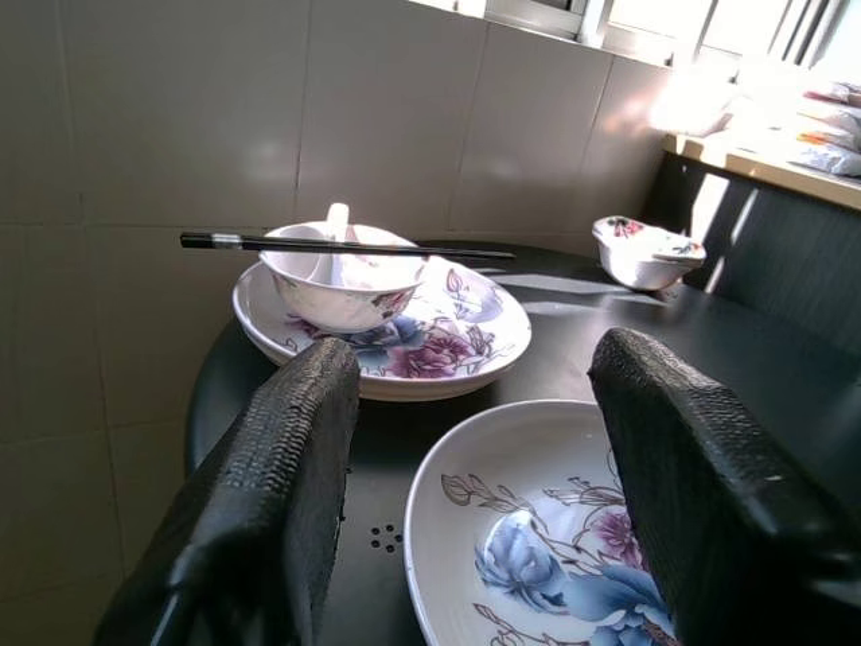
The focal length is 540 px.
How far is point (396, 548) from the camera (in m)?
0.25
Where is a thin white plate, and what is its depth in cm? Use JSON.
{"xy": [521, 552], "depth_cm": 24.9}
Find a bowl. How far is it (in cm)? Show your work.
Location: (647, 256)
Edge pixels: (598, 243), (687, 271)
Span in the image = √((687 − 598)² + (271 − 243)²) = 93 px
True span ≈ 10.4 cm
Depth = focal length × true span ÷ span in the image = 540 × 10.4 ÷ 93 = 60.4 cm
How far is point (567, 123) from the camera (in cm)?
68.2
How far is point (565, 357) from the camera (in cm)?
44.3
